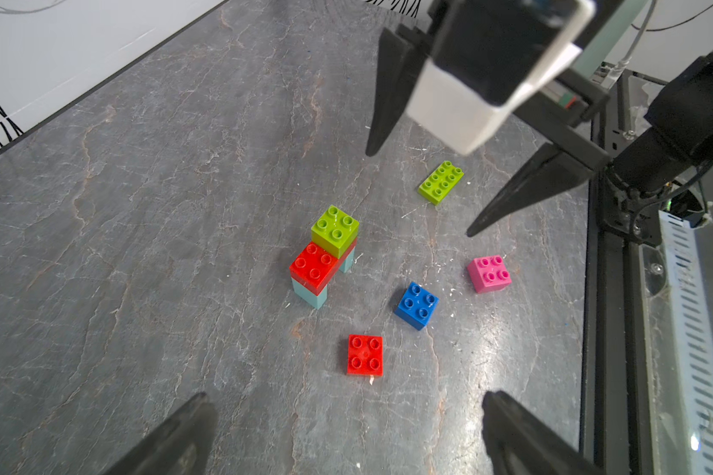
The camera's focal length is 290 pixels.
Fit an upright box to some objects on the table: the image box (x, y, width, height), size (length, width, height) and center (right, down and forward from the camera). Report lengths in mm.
blue toy block: [394, 282, 45, 49], [33, 32, 24], [60, 67, 292] mm

